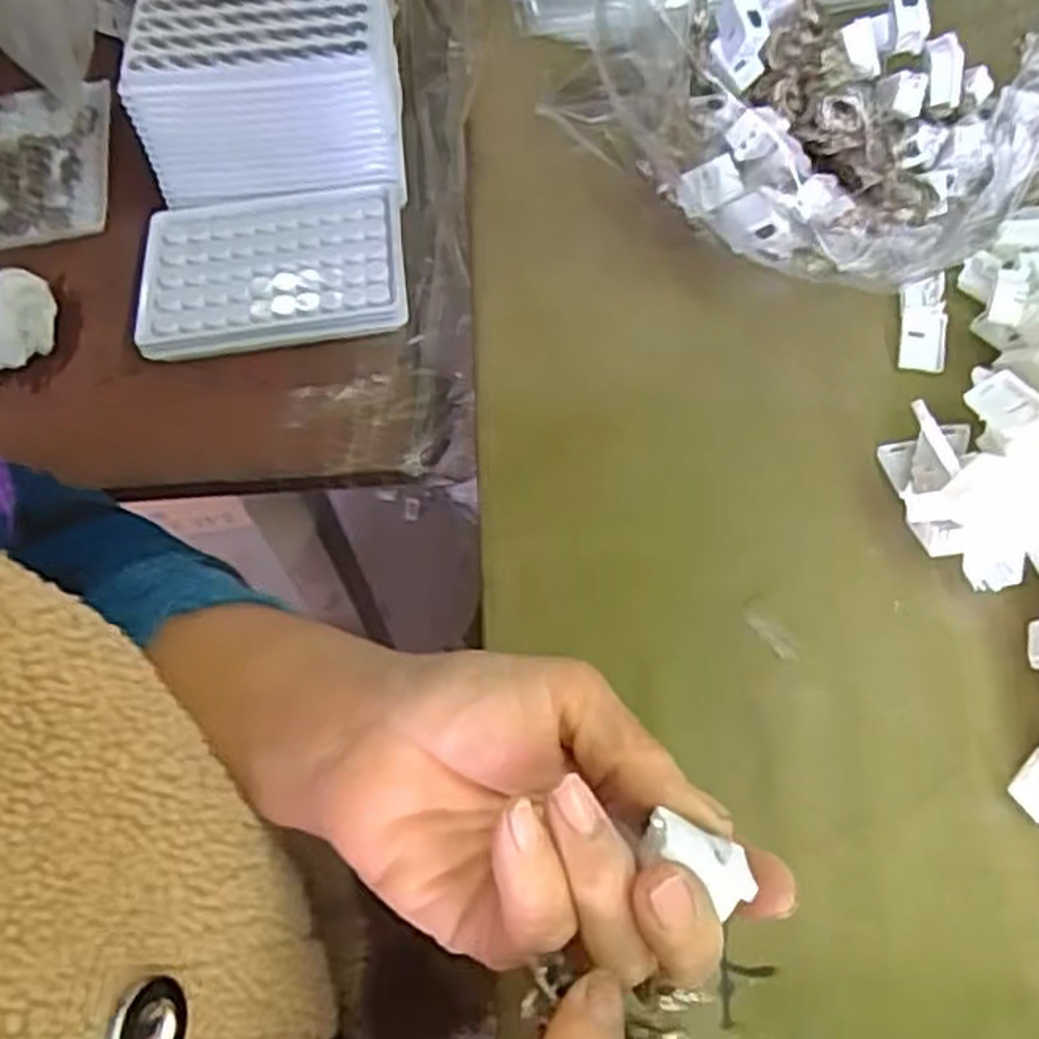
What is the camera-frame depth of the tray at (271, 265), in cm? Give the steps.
Opposite edges: (139, 291), (404, 260)
Actual size across the line of sight ≈ 13.8 cm
Size in pixels = √((404 - 139)² + (291 - 260)²) = 267 px
Focal length ≈ 930 px
Distance = focal length · actual size / size in pixels = 930 · 13.8 / 267 = 48.1 cm
